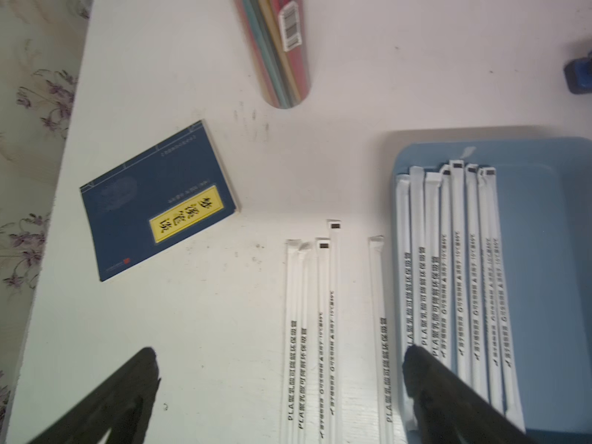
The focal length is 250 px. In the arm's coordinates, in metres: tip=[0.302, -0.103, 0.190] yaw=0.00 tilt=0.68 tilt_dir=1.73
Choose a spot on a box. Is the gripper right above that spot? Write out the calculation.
Box: at (558, 287)
Going straight down, the gripper lands at: (307, 303)
Gap right in the picture ≈ 0.242 m
Gap up in the picture ≈ 0.017 m
Picture right, in the arm's axes = (cos(yaw), sin(yaw)) = (cos(0.00), sin(0.00)) = (1.000, 0.000)
Picture up, in the arm's axes = (-sin(yaw), cos(yaw)) = (0.000, 1.000)
Move = gap right × picture right + gap up × picture up = 0.242 × (1.000, 0.000) + 0.017 × (0.000, 1.000) = (0.242, 0.017) m
Target = tip + move = (0.302, -0.103) + (0.242, 0.017) = (0.544, -0.086) m
Distance to move = √(0.242² + 0.017²) = 0.243 m
Lined up (within 0.02 m)? 0.243 ≥ 0.02, so no
